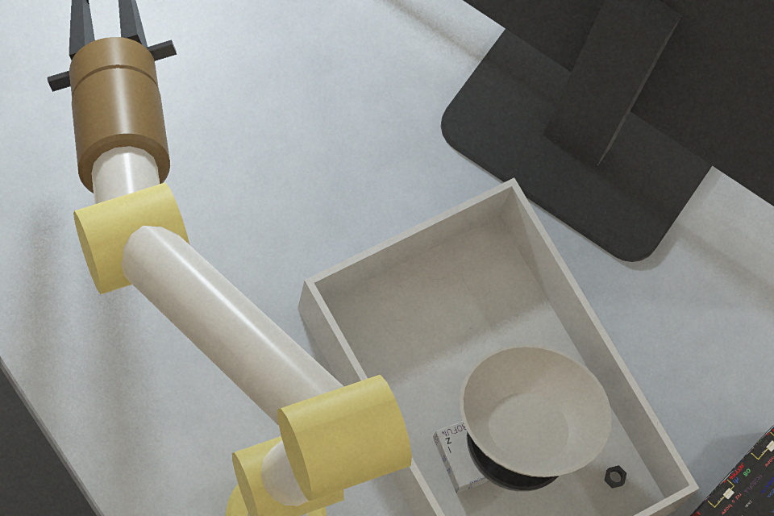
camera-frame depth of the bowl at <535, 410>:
1.84 metres
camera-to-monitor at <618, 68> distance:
1.79 metres
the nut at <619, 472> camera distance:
1.88 metres
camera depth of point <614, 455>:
1.89 metres
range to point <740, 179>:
1.88 metres
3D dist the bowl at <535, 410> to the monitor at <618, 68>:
0.29 metres
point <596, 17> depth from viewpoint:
1.80 metres
